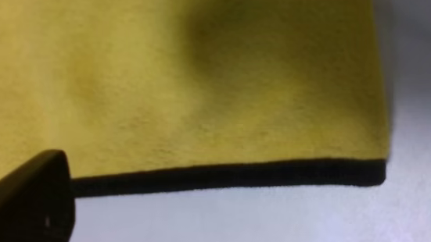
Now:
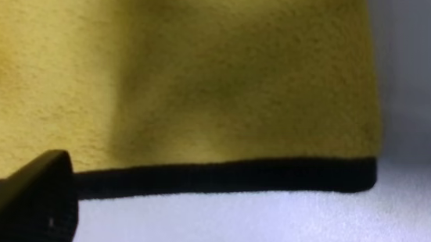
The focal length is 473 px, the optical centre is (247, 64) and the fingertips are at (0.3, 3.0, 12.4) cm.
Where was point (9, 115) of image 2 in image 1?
[94, 125]
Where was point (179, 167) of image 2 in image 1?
[231, 166]
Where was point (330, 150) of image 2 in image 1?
[349, 153]
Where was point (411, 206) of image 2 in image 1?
[414, 200]
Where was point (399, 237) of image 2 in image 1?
[405, 226]
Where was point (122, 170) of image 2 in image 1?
[184, 169]
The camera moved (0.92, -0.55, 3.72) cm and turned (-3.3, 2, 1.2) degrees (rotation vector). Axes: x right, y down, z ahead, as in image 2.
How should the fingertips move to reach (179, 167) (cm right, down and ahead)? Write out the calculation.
Match in image 1: (231, 166)
Lens distortion: small
With the camera's turn undone = (231, 166) rotated by (3.3, -2, -1.2) degrees = (217, 138)
Shift in x = 217 - 179 = 38 px
Pixels from centre = 217 - 247 = -30 px
Depth = (focal length * move right - pixels from centre * move ahead) / shift = (473 * 0.92 - (-30) * 3.72) / 38 = (435.16 - (-111.6)) / 38 = 546.76 / 38 = 14.4 cm
Right of the camera = (x - centre x) * depth / focal length = (179 - 247) * 14.4 / 473 = -2.1 cm
Down from the camera = (y - centre y) * depth / focal length = (167 - 64) * 14.4 / 473 = 3.1 cm
From the fingertips = (right, down, depth) - fingertips = (-2.1, 3.1, 14.4) - (0.3, 3.0, 12.4) = (-2.4, 0.1, 2.0) cm
If I closed now, would that point be between the fingertips? no
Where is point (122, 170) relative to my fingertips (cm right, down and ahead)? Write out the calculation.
Match in image 1: (184, 169)
Lens distortion: small
With the camera's turn undone = (184, 169) rotated by (3.3, -2, -1.2) degrees = (170, 143)
Shift in x = 170 - 122 = 48 px
Pixels from centre = 170 - 247 = -77 px
Depth = (focal length * move right - pixels from centre * move ahead) / shift = (473 * 0.92 - (-77) * 3.72) / 48 = (435.16 - (-286.44)) / 48 = 721.6 / 48 = 15.0 cm
Right of the camera = (x - centre x) * depth / focal length = (122 - 247) * 15.0 / 473 = -4.0 cm
Down from the camera = (y - centre y) * depth / focal length = (170 - 64) * 15.0 / 473 = 3.4 cm
From the fingertips = (right, down, depth) - fingertips = (-4.0, 3.4, 15.0) - (0.3, 3.0, 12.4) = (-4.3, 0.4, 2.6) cm
If I closed now, would that point be between the fingertips? no
